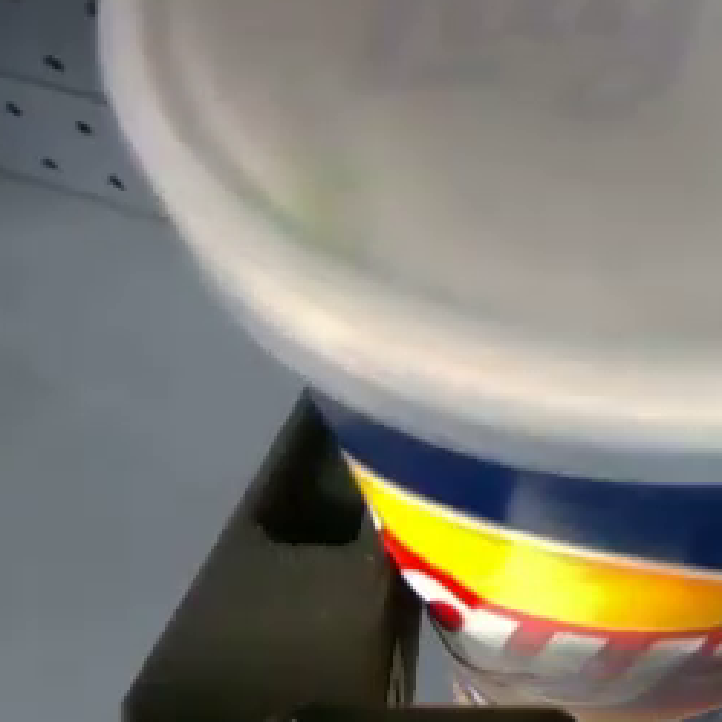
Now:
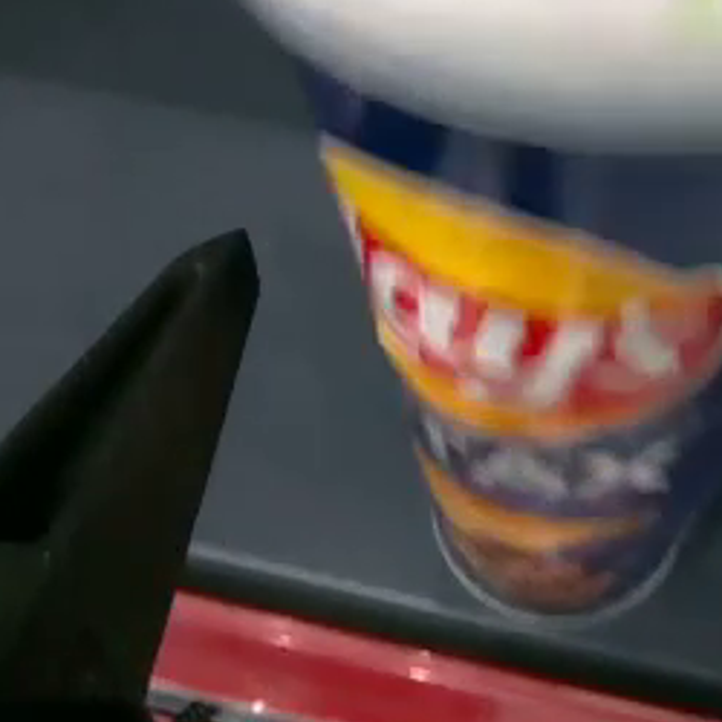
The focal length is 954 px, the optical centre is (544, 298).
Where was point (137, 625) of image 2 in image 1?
on the gripper
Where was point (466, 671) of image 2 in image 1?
out of view
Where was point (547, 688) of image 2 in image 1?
out of view
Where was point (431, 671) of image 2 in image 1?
out of view
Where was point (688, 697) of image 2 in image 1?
out of view
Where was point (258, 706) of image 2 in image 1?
out of view
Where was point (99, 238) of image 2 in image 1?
out of view
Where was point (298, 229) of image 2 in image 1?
out of view
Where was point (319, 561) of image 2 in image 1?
out of view
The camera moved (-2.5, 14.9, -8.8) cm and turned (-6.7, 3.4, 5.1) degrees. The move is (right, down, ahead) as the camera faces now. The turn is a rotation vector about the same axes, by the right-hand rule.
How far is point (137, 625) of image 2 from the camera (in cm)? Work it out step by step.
Same point in image 1: it moves with the camera, so can't triangulate
Depth by eye ≈ 9.2 cm
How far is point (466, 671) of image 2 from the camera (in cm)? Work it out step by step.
Same point in image 1: out of view, so can't triangulate
Depth by eye ≈ 23.0 cm
